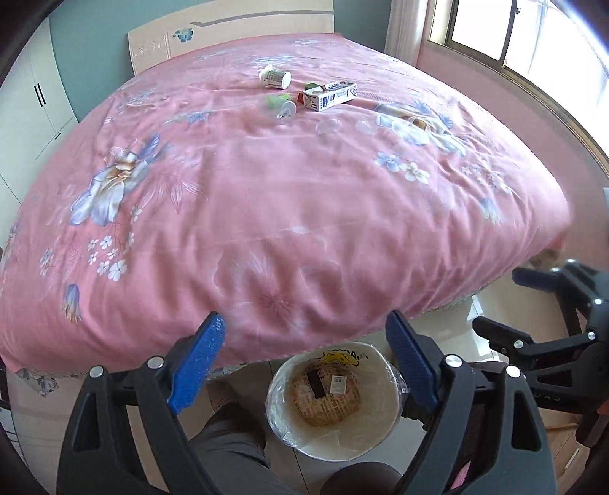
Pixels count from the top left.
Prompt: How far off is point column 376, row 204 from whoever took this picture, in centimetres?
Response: 25.8

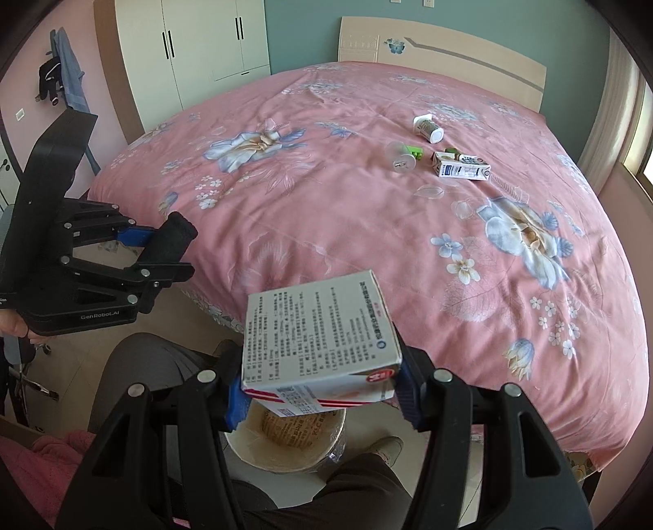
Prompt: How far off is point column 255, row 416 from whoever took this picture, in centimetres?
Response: 57.0

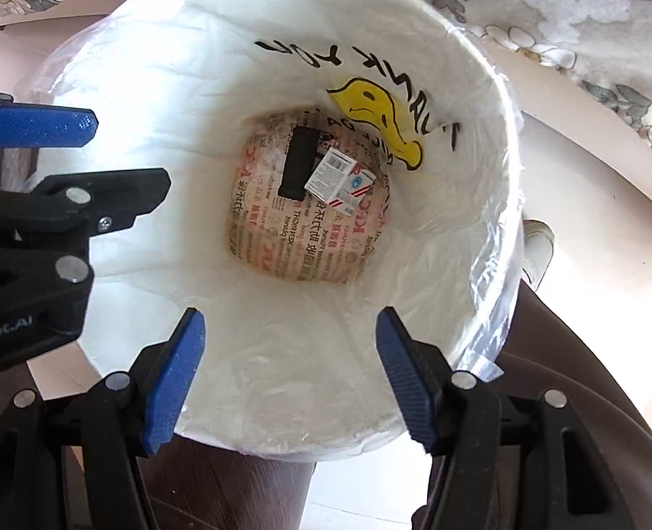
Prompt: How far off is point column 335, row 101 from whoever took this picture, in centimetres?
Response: 28.2

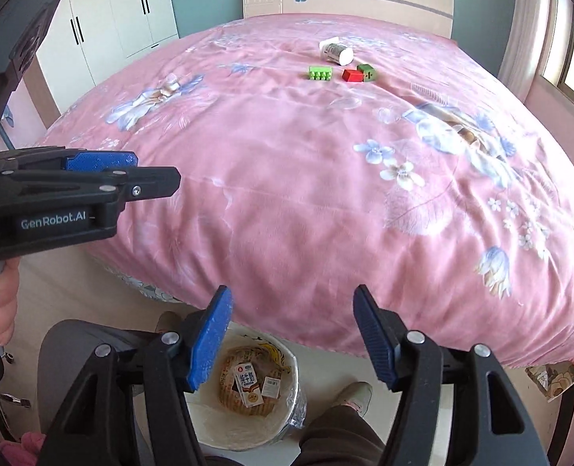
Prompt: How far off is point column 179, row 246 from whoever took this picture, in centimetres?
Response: 24.0

